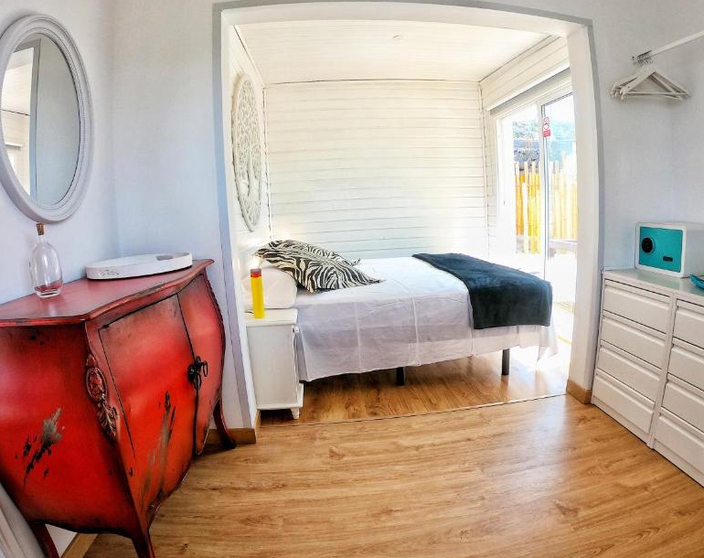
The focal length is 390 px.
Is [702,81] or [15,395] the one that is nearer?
[15,395]

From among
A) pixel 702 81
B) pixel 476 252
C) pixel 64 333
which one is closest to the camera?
pixel 64 333

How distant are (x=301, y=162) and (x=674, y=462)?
13.9ft

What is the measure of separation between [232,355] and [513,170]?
3.86 meters

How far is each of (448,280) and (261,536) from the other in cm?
205

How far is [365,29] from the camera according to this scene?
324cm

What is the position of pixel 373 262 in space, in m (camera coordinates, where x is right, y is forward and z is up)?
(0.24, 4.07, 0.16)

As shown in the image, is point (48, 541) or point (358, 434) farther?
point (358, 434)

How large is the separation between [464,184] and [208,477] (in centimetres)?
417

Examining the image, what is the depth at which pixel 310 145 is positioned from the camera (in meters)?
4.61

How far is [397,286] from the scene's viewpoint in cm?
291

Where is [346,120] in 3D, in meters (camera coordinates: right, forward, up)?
(-0.05, 4.59, 1.85)

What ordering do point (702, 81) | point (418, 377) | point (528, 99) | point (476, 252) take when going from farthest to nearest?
point (476, 252) → point (528, 99) → point (418, 377) → point (702, 81)

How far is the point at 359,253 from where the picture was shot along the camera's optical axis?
4.76 meters

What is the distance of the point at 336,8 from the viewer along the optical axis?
209 cm

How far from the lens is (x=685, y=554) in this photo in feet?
4.42

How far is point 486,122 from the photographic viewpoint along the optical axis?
4.71 metres

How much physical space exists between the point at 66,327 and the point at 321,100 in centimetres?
406

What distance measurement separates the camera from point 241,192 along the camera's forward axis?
121 inches

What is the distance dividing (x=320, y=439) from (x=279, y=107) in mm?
3735

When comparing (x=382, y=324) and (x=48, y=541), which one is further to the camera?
(x=382, y=324)

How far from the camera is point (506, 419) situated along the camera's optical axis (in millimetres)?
2319

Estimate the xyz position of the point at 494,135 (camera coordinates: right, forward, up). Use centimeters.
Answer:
(174, 459, 173)
